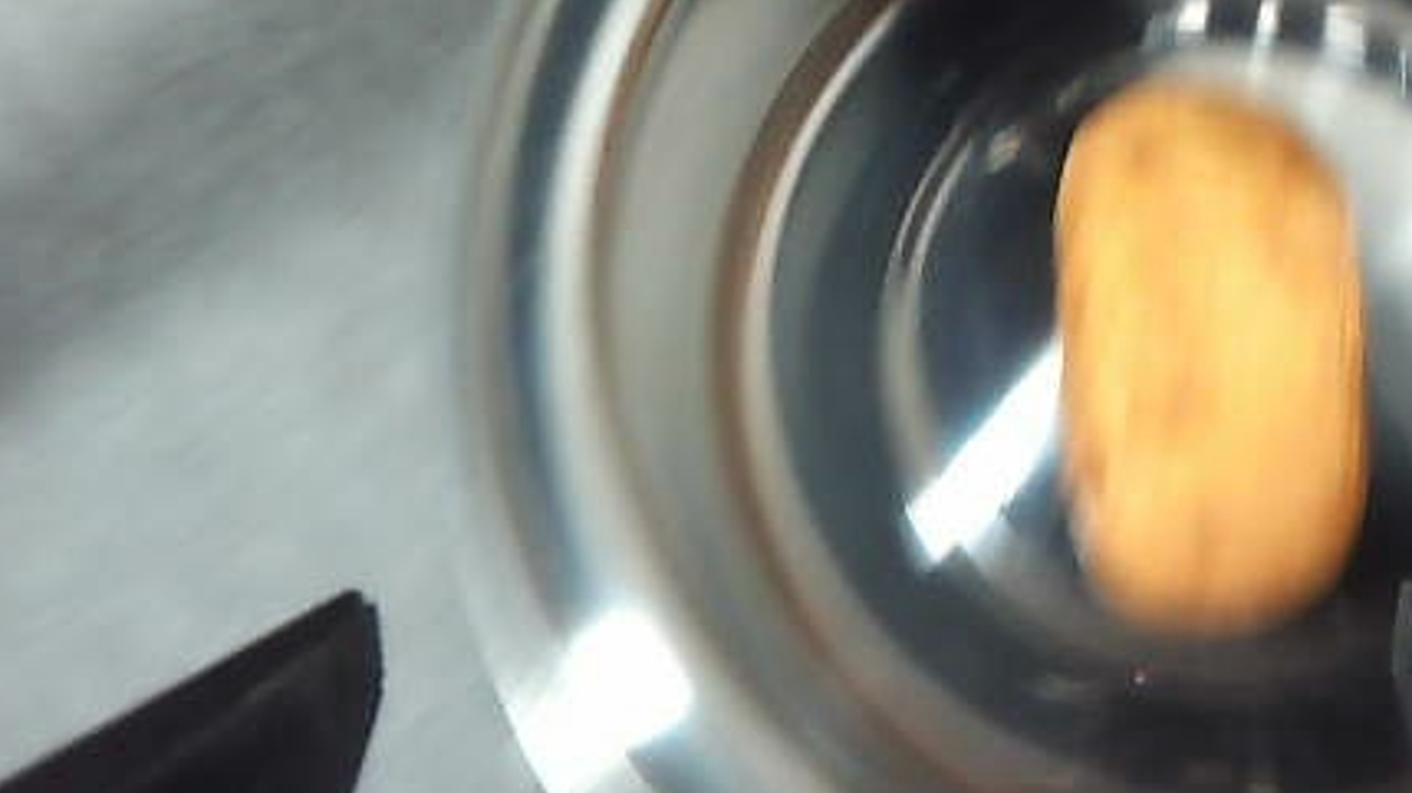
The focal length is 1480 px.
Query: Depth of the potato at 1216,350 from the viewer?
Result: Approx. 24.2 cm.
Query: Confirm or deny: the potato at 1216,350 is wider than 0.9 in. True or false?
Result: True.
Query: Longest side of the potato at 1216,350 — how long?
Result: Approx. 9.4 cm.
